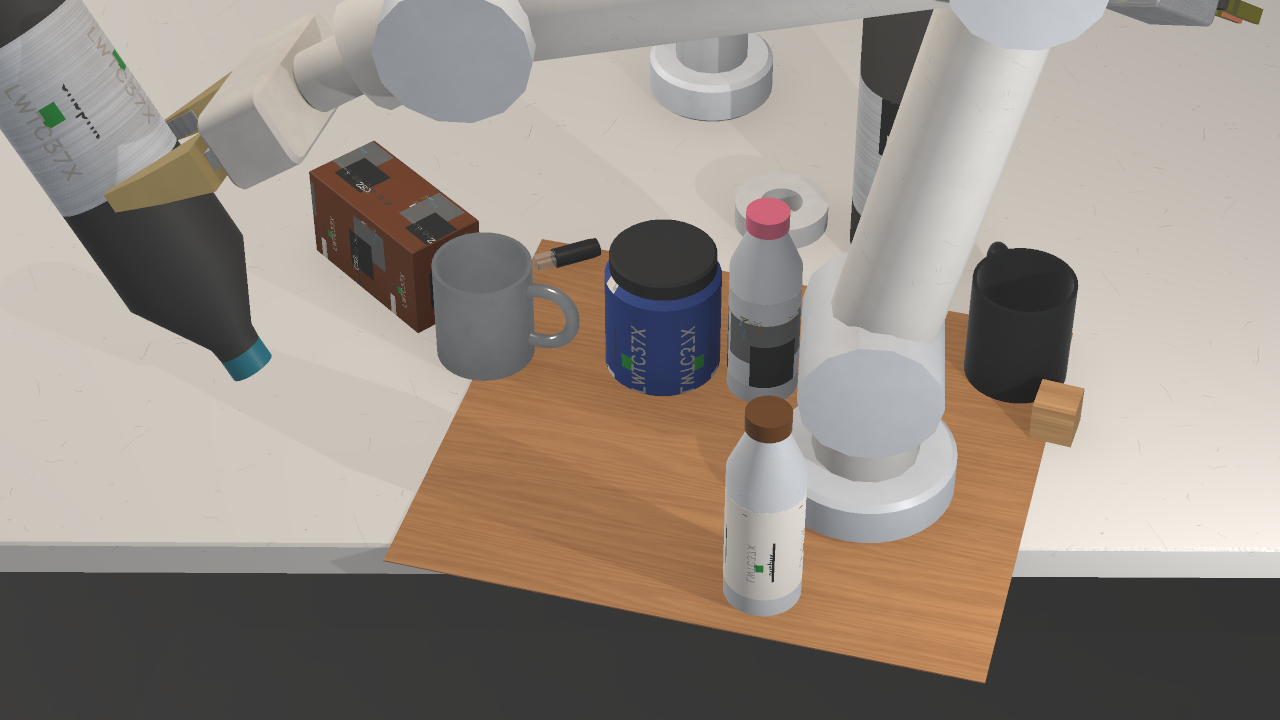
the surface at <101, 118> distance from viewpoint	1.71 m.
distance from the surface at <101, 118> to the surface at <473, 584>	1.44 m.
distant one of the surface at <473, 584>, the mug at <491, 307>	The surface at <473, 584>.
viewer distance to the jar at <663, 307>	1.90 m.
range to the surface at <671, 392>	1.95 m.
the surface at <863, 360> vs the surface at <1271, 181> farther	The surface at <1271, 181>.
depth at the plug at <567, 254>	2.06 m.
